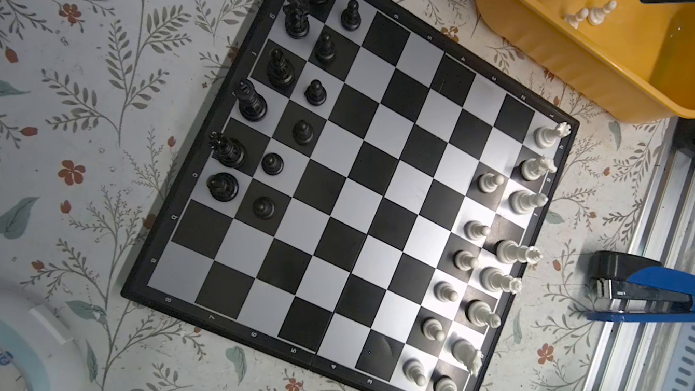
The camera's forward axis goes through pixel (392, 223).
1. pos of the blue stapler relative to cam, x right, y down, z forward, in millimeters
[281, 63, 340]
